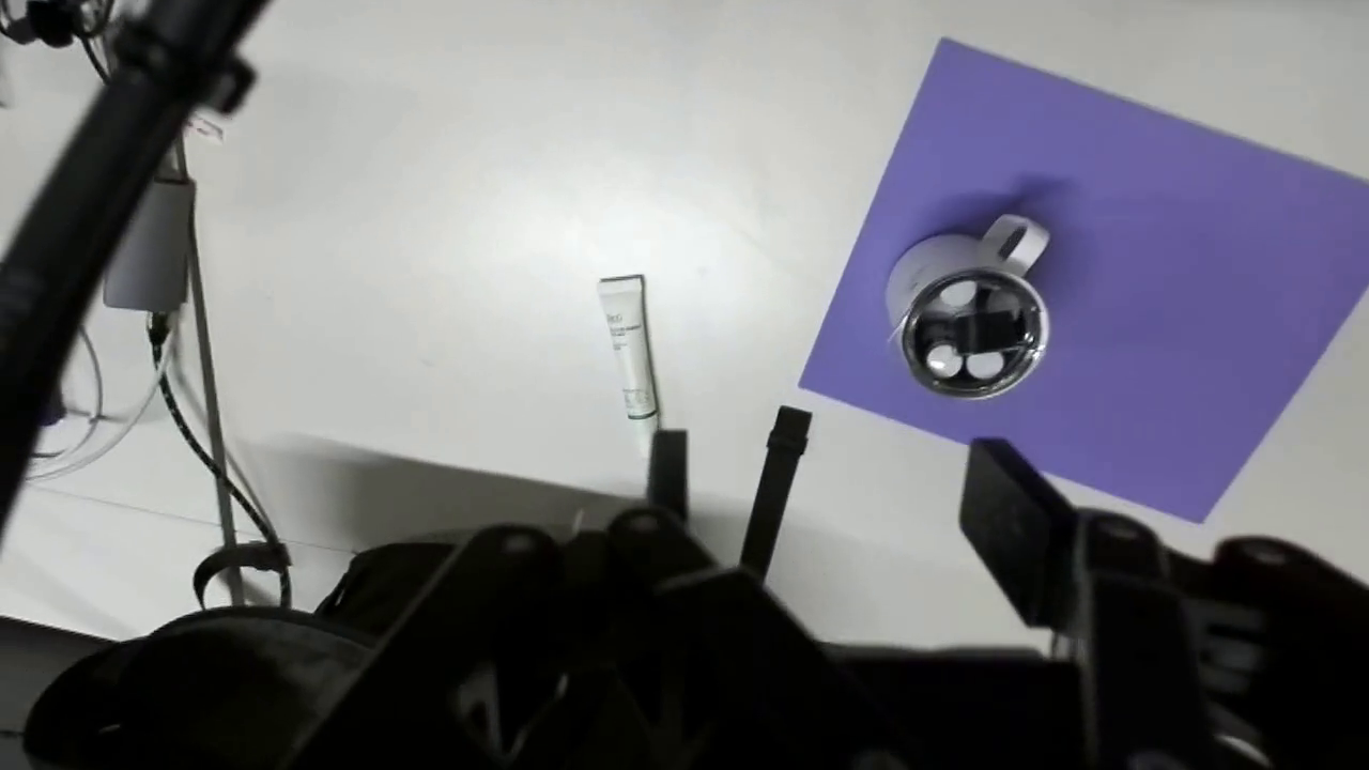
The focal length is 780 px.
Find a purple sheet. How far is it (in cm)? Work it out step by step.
Location: (1200, 276)
Endpoints: (870, 212), (1314, 363)
Size in pixels = sqrt((1314 - 870)^2 + (363 - 212)^2) = 469 px
Physical size ≈ 32.5 cm
Depth = focal length * physical size / size in pixels = 780 * 32.5 / 469 = 54.1 cm
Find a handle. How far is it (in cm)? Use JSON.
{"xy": [1014, 242], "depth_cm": 47.2}
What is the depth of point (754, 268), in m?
0.57
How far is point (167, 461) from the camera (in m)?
0.71
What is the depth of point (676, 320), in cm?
59.5
